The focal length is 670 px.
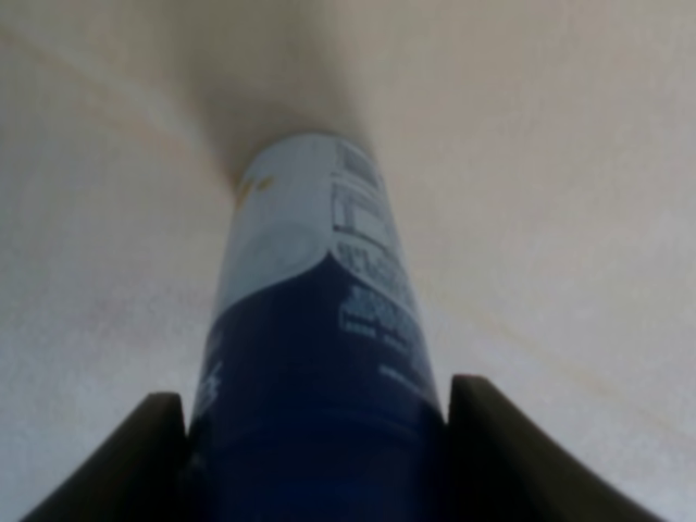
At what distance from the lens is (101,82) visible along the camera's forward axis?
0.218m

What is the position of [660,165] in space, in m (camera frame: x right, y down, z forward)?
(0.116, -0.041, 0.255)

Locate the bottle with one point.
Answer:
(317, 317)

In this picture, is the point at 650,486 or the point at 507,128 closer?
the point at 507,128

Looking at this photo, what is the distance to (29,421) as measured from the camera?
276 millimetres

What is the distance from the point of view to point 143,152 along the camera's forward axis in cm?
23.0

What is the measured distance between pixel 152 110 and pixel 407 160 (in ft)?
0.293

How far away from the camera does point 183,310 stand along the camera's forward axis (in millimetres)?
260

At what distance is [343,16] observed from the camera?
217mm

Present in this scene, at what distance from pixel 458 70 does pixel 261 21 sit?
6.8 centimetres

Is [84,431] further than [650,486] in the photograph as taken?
No

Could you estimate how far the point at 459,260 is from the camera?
0.264 metres

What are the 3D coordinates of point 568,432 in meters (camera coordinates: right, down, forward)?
(0.099, 0.073, 0.312)

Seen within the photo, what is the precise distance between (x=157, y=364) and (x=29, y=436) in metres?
0.064

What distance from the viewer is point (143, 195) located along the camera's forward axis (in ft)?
0.778

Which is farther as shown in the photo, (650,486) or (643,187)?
(650,486)

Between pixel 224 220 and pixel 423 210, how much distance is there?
0.244ft

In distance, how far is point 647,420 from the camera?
12.38 inches
